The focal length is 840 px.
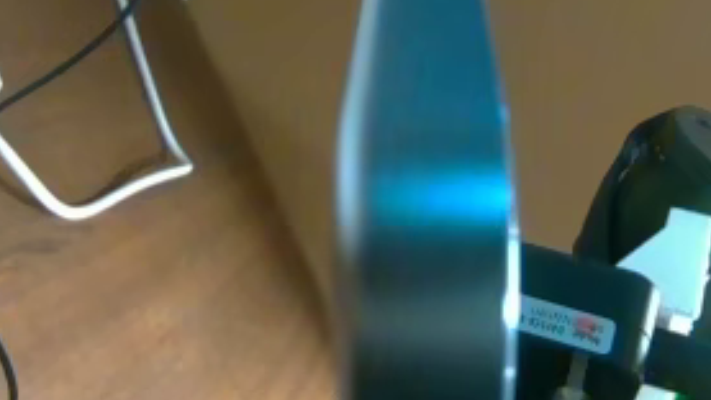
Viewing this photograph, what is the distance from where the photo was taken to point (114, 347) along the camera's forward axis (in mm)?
615

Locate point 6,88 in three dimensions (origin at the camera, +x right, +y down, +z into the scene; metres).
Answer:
(-0.246, -0.079, 0.614)

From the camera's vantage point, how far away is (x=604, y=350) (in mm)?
164

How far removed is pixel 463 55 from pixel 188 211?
0.746 m

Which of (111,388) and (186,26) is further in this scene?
(186,26)

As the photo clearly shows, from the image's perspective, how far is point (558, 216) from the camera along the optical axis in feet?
2.852

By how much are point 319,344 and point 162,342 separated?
301 mm

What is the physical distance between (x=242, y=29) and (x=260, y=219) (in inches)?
8.56

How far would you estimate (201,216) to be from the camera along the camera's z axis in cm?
80.7

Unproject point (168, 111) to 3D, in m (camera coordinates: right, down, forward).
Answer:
(-0.179, -0.086, 0.825)

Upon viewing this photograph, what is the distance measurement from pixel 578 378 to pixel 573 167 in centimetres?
71.7

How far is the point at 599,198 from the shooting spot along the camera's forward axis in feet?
0.900

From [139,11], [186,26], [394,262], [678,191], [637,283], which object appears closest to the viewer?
[394,262]

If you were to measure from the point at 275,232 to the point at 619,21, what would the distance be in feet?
1.426

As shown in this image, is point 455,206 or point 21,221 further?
point 21,221

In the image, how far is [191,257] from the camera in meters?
0.763

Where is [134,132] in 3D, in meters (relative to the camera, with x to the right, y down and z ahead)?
(-0.192, -0.060, 0.753)

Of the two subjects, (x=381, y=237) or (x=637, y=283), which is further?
(x=637, y=283)

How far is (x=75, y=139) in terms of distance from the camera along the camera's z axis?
2.189 ft

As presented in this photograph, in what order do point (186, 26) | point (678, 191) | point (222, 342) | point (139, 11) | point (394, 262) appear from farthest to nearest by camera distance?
point (186, 26)
point (139, 11)
point (222, 342)
point (678, 191)
point (394, 262)

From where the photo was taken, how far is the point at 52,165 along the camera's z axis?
2.065ft

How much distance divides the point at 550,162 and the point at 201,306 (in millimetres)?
385

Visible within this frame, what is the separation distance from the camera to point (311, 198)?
0.978 meters
